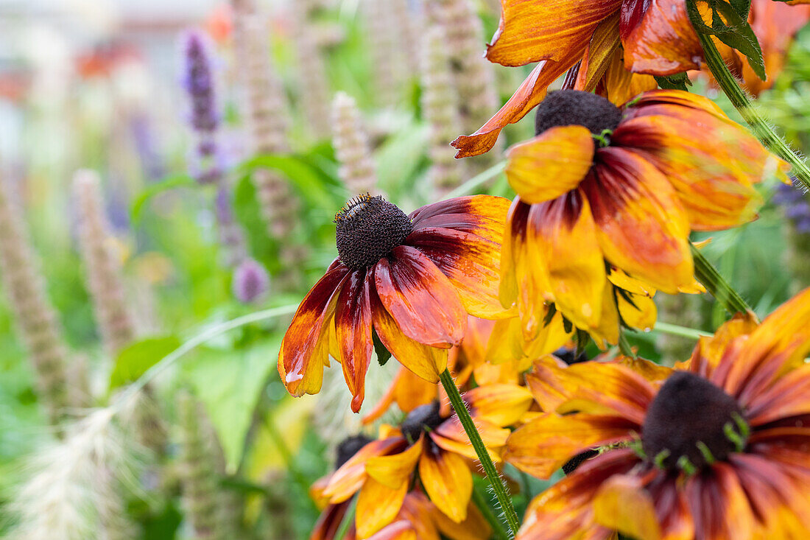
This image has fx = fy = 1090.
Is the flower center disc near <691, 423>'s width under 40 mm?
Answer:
Yes.
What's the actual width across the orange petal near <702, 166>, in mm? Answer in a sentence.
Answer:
The orange petal near <702, 166> is approximately 19 mm in width.
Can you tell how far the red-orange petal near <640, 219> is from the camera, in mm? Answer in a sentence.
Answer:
The depth of the red-orange petal near <640, 219> is 232 mm.
